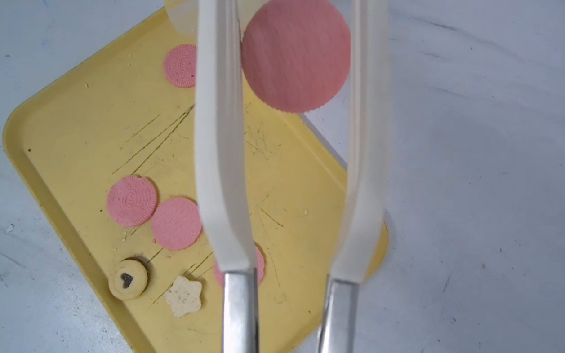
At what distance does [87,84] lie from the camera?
299 mm

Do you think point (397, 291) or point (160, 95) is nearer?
point (397, 291)

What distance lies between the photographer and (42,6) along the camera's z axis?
1.070 ft

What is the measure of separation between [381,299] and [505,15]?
311mm

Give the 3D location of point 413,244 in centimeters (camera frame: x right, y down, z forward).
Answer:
(11.6, 5.8, 26.4)

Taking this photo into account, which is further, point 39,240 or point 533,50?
point 533,50

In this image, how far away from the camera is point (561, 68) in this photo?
12.58 inches

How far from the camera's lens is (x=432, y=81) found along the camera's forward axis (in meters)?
0.311

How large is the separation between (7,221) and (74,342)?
0.386 feet

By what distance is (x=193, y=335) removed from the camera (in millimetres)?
236

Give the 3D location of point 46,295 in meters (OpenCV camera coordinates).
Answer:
(-0.197, 0.094, 0.245)

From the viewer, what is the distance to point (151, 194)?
265 mm

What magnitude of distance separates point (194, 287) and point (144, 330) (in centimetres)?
5.2

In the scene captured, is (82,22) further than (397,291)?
Yes

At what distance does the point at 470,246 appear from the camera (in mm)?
264

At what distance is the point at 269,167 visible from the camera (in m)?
0.279

